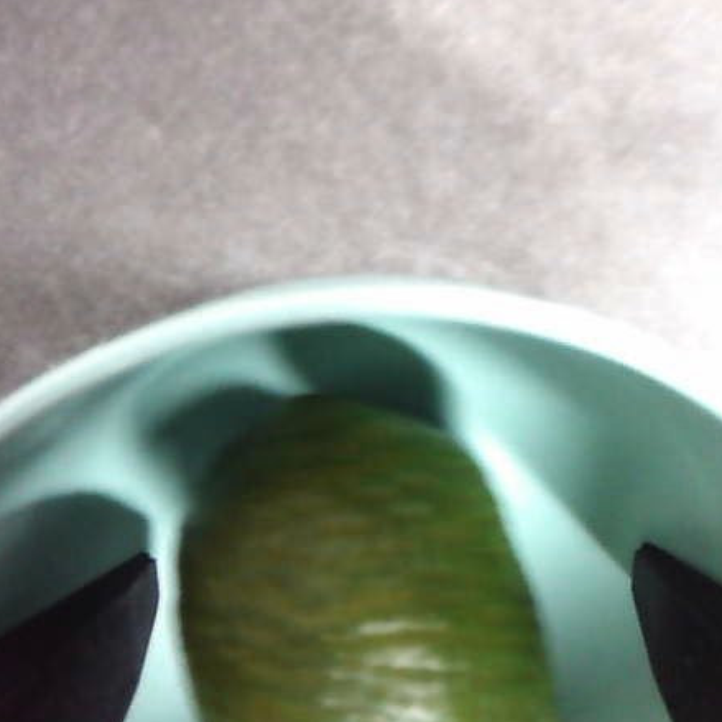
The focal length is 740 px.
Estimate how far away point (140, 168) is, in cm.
11.9
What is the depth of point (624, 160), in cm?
12.6
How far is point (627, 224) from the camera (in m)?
0.130
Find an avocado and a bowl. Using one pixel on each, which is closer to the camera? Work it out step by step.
Avocado: pixel (362, 614), depth: about 9.3 cm
Bowl: pixel (58, 405), depth: about 11.8 cm
Compare the depths: 9.3 < 11.8
Closer to the camera: avocado
